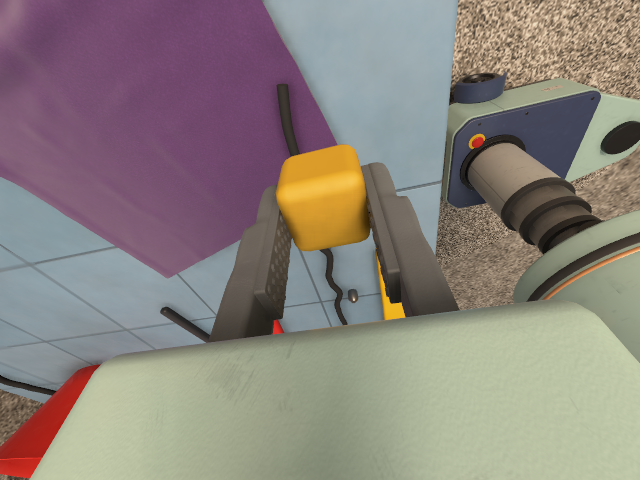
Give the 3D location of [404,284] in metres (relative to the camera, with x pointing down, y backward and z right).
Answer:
(0.011, -0.064, 0.021)

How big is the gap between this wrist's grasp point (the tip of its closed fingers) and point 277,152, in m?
0.21

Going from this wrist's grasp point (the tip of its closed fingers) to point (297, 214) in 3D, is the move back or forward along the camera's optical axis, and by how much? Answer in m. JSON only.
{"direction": "back", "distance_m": 0.033}

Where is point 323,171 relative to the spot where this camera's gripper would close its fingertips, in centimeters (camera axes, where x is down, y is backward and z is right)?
(0.9, 3.6, -0.1)

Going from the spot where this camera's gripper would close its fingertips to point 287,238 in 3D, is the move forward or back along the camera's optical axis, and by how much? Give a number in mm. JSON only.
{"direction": "back", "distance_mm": 27}

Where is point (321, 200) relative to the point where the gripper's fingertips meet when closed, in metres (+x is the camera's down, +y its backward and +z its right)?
(0.019, 0.037, -0.002)

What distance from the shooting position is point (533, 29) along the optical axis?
0.81 meters

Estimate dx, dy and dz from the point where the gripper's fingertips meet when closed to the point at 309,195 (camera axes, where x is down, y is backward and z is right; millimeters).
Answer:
(18, 38, -6)

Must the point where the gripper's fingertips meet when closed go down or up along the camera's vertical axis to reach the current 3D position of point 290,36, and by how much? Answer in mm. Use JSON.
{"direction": "up", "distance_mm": 162}

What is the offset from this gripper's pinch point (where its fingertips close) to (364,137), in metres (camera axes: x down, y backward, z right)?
(-0.091, -0.184, 0.052)

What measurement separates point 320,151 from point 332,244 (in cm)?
3.9

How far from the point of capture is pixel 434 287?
61mm

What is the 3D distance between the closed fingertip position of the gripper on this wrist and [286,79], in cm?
19.6

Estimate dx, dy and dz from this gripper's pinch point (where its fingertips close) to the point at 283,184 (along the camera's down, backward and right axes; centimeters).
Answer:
(1.3, 3.5, -1.6)

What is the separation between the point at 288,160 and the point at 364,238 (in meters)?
0.05

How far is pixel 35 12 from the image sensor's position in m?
0.23

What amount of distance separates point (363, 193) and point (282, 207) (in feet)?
0.10

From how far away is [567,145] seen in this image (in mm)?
815

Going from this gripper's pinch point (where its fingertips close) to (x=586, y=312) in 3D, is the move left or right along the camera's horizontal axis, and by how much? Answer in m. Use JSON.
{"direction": "right", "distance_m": 0.035}

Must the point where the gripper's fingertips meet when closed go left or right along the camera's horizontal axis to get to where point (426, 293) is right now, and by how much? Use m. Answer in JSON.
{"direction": "right", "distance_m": 0.022}
